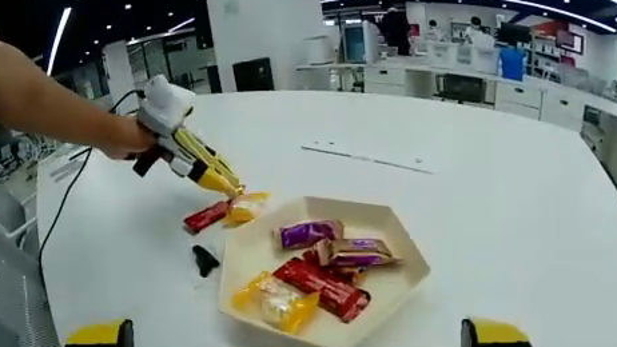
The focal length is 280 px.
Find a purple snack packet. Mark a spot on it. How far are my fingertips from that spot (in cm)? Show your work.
Where the fingertips would meet: at (322, 314), depth ≈ 12.8 cm
Purple snack packet: at (295, 236), depth ≈ 31.8 cm
Forward = object depth - fingertip depth = 31.8 - 12.8 = 19.0 cm
Right of the fingertips ≈ -1.5 cm
Down from the fingertips ≈ -1.3 cm
Distance = √(forward² + right² + down²) = √(19.0² + (-1.5)² + (-1.3)²) = 19.1 cm
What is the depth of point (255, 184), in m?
0.49
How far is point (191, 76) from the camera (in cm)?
516.3
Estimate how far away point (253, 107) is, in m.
1.08
